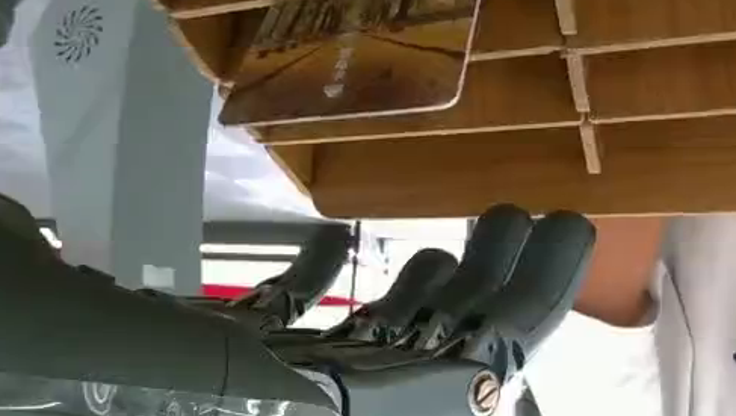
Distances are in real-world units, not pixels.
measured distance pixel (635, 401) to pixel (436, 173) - 56 cm
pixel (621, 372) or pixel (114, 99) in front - pixel (621, 372)
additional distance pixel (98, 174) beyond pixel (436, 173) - 101 cm
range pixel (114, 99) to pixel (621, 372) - 102 cm
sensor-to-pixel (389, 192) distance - 22 cm
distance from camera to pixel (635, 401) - 67 cm
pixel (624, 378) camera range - 67 cm
